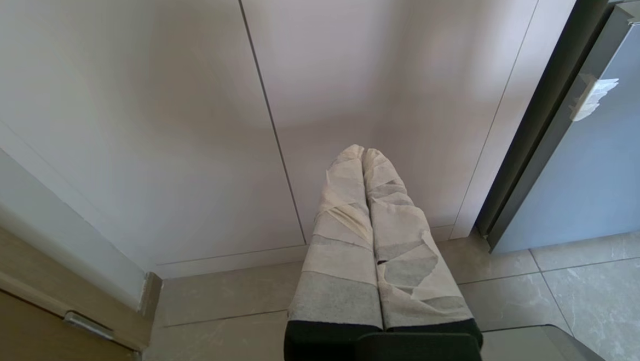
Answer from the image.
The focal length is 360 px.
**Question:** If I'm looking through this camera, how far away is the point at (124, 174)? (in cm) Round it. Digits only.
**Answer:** 73

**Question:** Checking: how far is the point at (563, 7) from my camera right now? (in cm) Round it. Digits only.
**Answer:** 57

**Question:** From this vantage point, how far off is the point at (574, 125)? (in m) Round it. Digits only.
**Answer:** 0.67

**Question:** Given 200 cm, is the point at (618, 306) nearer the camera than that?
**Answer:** yes

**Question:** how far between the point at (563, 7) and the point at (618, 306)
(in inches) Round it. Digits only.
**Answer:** 35

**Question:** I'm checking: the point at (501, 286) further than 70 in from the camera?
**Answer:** no

